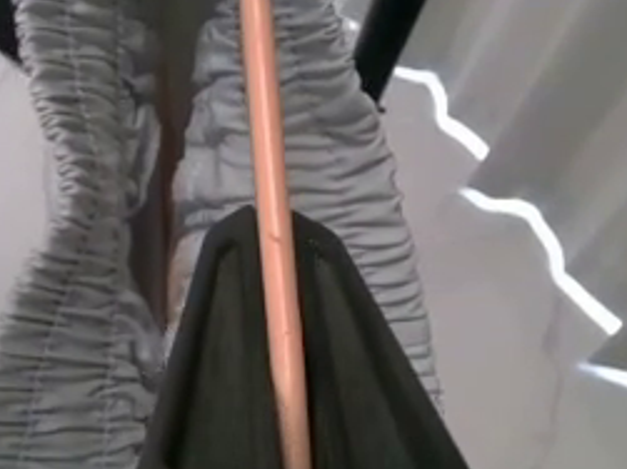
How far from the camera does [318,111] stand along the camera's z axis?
0.202 metres

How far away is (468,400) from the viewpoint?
1.348 metres

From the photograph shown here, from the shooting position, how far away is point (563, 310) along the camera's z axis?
1.522 metres

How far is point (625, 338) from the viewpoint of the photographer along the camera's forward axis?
4.663ft

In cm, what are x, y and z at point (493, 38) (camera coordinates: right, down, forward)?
(33.0, -37.0, 159.3)

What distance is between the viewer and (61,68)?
19.0cm

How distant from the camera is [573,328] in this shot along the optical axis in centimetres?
150.1

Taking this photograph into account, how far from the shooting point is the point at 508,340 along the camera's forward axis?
1.448m

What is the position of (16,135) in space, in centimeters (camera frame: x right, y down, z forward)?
(-55.2, -18.3, 143.1)

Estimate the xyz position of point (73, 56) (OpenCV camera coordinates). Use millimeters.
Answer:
(-59, -44, 191)

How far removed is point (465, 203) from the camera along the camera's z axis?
64.23 inches

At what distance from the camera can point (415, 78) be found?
1.797 meters
